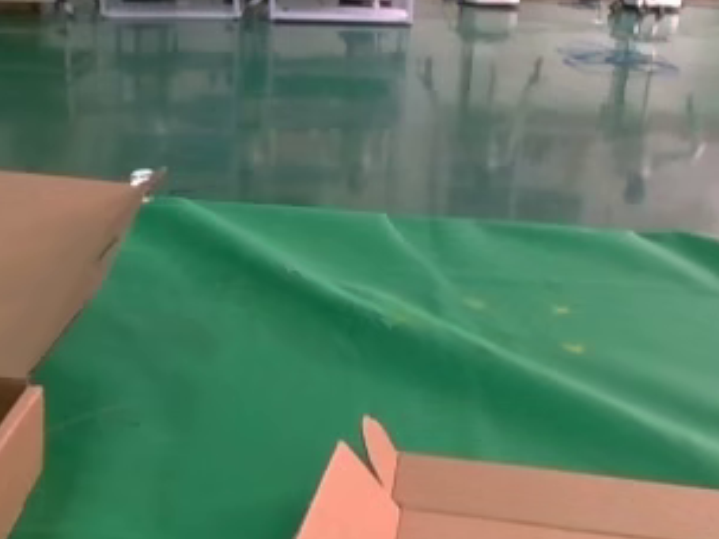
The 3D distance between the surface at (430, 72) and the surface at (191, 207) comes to 3.5 m.
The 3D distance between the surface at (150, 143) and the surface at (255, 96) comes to 0.7 m.
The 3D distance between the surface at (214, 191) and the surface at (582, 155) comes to 1.3 m.
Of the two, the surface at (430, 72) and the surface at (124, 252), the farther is the surface at (430, 72).
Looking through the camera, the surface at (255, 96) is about 3.7 m away.
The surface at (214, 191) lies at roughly 2.8 m from the camera.
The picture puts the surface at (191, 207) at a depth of 0.8 m.
